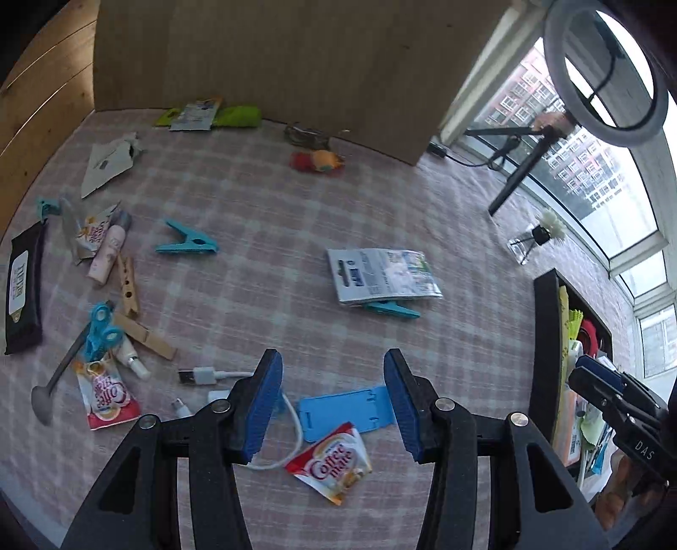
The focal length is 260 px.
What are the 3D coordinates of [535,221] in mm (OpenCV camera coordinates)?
(410, -134, 401)

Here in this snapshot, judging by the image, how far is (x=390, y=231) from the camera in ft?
0.874

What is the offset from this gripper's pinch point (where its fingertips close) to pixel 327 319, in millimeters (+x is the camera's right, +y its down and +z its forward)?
(-5, -8, 84)

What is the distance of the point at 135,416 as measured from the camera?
13.4cm

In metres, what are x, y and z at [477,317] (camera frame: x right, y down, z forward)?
(0.163, 0.034, 0.263)

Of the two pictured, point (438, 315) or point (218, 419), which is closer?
point (218, 419)

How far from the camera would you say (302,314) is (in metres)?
0.210

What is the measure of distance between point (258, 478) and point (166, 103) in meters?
0.456

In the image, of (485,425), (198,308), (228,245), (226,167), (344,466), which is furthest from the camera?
(226,167)

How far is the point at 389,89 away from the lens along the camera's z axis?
0.775 ft

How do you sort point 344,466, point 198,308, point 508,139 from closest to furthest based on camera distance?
point 344,466
point 198,308
point 508,139

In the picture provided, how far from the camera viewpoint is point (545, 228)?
0.889 ft

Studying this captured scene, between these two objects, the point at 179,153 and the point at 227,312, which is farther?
the point at 179,153

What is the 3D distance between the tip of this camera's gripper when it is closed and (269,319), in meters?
0.088

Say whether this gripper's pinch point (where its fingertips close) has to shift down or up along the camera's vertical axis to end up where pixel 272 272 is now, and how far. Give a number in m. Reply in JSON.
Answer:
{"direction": "up", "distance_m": 0.047}

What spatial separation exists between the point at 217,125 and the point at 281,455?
0.354 metres

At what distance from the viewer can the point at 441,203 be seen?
0.311 meters

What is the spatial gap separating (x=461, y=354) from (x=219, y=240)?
0.259 metres

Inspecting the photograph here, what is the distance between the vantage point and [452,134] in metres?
0.358

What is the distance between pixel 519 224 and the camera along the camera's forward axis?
0.369 meters

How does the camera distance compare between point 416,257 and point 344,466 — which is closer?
point 344,466

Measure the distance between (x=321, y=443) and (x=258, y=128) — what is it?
34.3 centimetres

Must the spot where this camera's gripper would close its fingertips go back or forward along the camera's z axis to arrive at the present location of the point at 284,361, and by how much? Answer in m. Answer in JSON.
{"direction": "forward", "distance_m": 0.062}

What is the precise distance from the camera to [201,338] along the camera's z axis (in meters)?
0.180

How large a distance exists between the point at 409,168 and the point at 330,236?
0.568 feet

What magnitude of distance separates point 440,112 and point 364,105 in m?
0.095

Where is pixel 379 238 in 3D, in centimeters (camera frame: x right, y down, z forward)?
(4.6, -5.0, 25.9)
